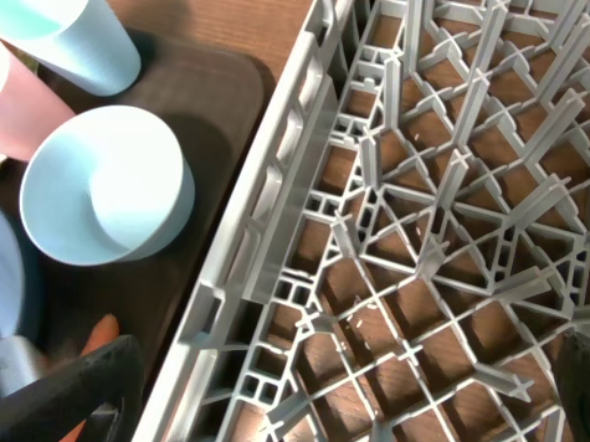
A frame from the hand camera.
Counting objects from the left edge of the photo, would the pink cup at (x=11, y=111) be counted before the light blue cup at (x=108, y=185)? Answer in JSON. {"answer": "yes"}
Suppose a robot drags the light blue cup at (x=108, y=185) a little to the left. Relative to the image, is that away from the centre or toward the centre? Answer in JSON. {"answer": "away from the centre"}
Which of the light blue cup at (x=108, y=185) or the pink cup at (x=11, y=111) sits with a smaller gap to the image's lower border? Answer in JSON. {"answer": "the light blue cup"}
